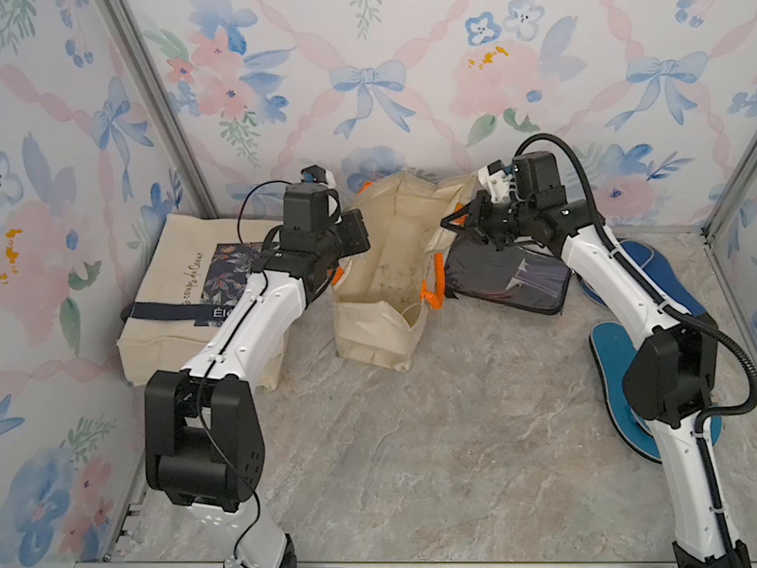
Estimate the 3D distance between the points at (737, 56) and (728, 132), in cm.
17.0
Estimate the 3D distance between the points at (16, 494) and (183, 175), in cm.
66.6
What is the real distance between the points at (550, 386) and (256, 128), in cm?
78.1
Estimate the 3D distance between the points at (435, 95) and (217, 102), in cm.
42.5
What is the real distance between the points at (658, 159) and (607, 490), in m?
0.697
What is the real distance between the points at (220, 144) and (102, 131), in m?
0.252
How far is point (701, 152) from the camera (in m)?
1.104
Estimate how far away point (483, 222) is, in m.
0.829
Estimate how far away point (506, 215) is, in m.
0.812
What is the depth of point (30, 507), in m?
0.695
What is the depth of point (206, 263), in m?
0.997
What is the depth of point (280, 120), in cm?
104.4
